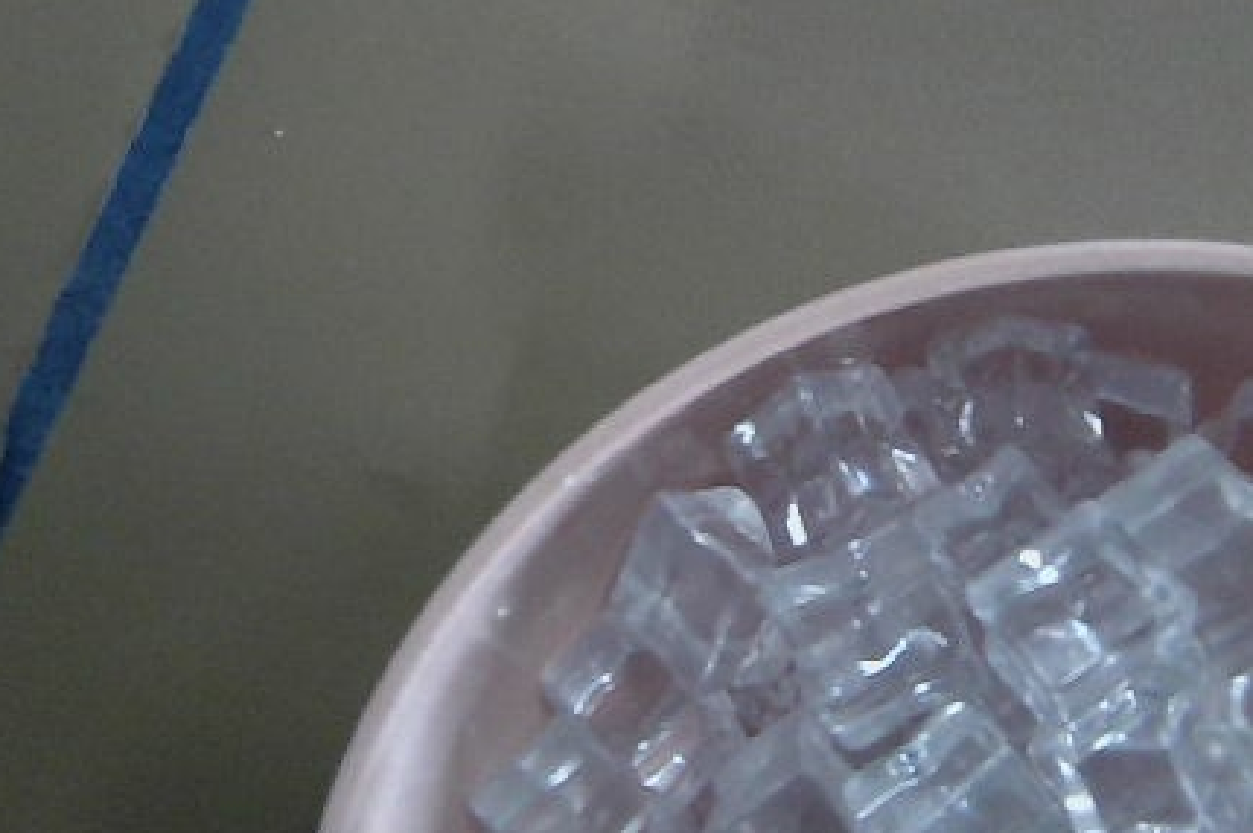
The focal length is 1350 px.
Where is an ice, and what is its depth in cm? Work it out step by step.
Pixel: (689, 595)
Endpoints: (679, 494), (706, 690)
Size in pixels = √((706 - 679)² + (690 - 494)²) = 198 px
Actual size ≈ 3.0 cm
Depth = focal length × actual size / size in pixels = 1350 × 3.0 / 198 = 20.5 cm
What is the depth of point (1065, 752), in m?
0.18
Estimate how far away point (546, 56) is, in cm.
25.6
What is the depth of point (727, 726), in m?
0.20
